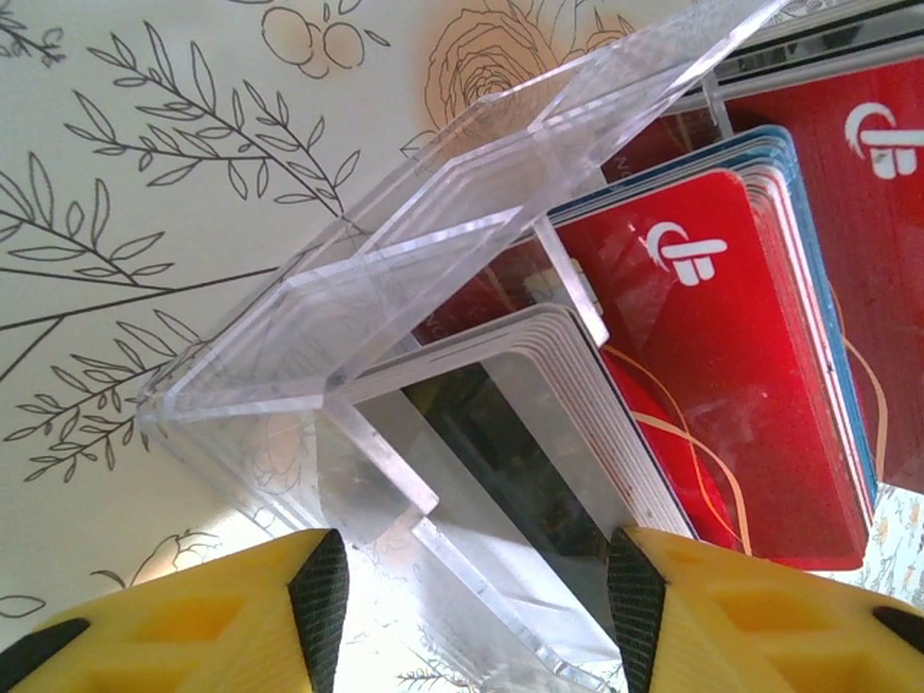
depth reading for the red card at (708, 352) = 9.3cm
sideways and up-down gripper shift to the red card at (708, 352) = right 3.8cm, then up 3.0cm
